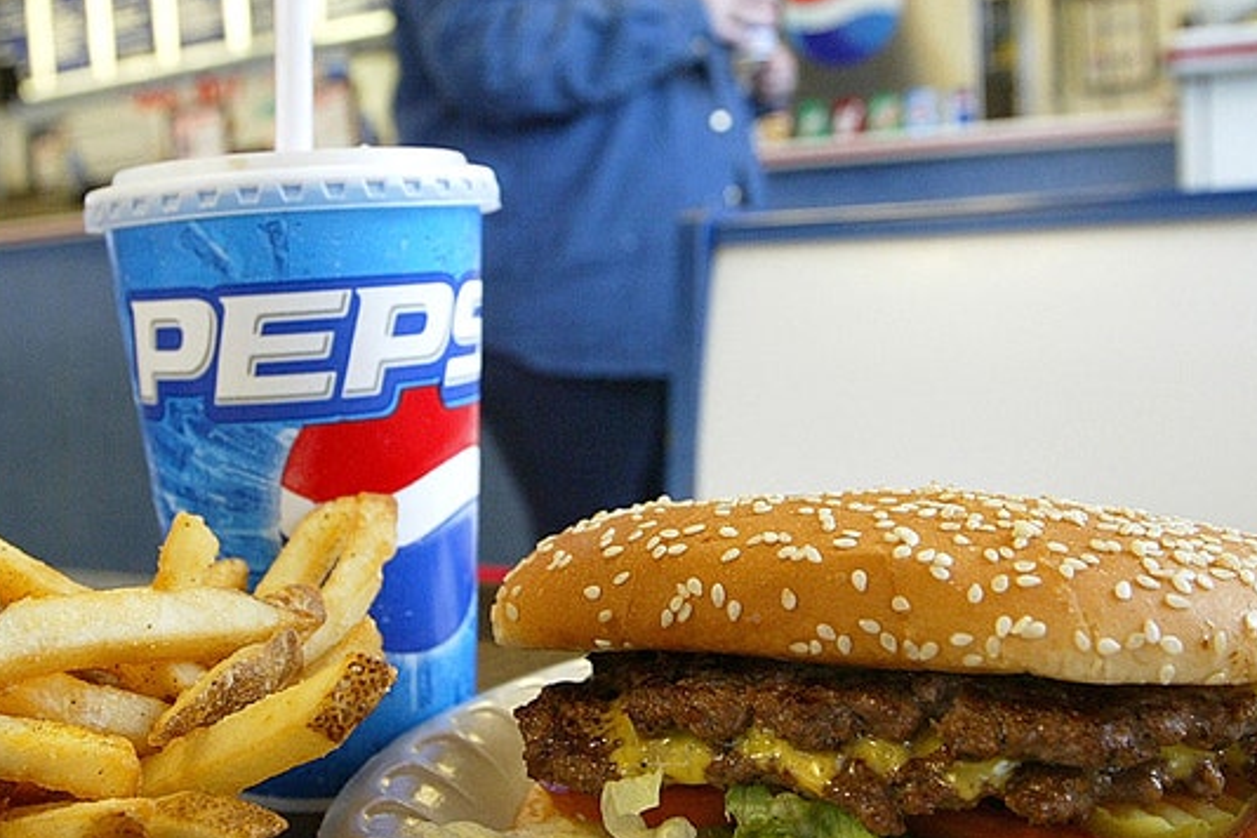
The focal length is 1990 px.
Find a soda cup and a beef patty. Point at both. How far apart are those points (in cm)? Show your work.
Soda cup: at (316, 375), depth ≈ 38.2 cm
Beef patty: at (961, 737), depth ≈ 32.4 cm
Offset across the image ≈ 13.0 cm
Depth offset = 38.2 − 32.4 = 5.8 cm
Straight-line distance = √(offset across the image² + depth offset²) = √(13.0² + 5.8²) = 14.2 cm
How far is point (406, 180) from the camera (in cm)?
38.0
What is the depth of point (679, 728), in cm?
34.7
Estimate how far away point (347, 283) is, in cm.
37.9
